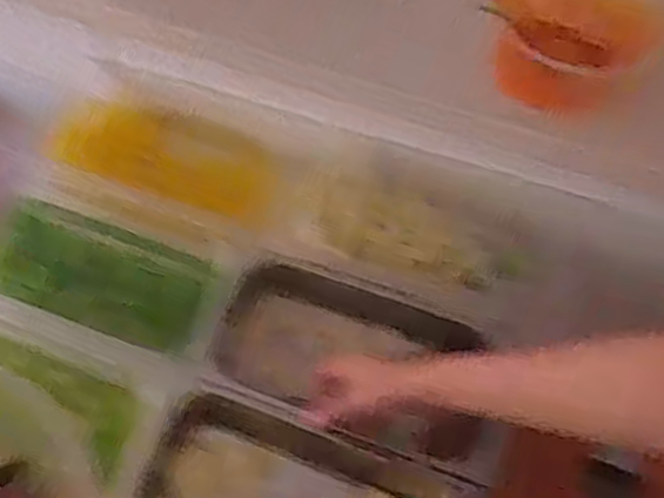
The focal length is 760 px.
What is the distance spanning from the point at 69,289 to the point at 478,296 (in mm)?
480

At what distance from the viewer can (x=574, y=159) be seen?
853mm

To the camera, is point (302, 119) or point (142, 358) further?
point (302, 119)

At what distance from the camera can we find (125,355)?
77.9 centimetres

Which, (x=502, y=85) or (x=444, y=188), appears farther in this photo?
(x=444, y=188)

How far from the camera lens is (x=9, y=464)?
0.554m

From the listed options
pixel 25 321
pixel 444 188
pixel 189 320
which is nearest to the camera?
pixel 25 321

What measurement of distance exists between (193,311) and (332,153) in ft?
0.884

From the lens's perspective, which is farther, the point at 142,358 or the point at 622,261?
the point at 622,261

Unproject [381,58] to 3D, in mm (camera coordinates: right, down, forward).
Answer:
(46, -196, 806)

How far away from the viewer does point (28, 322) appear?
2.489 ft

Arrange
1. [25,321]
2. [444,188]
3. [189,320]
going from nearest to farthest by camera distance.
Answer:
[25,321] → [189,320] → [444,188]

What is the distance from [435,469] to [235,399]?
212 mm

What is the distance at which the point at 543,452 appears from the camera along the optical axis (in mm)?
765

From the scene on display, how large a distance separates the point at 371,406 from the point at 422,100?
0.321m

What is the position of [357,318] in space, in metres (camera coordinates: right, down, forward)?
(0.025, 0.080, 0.882)

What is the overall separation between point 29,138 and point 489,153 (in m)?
0.711

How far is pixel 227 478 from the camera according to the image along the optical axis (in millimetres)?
800

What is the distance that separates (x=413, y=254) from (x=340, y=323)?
0.128 meters

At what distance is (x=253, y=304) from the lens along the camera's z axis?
2.815ft

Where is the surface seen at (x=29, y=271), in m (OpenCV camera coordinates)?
(-0.357, 0.027, 0.850)

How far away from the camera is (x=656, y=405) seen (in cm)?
55.5

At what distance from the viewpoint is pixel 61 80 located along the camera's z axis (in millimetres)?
1026
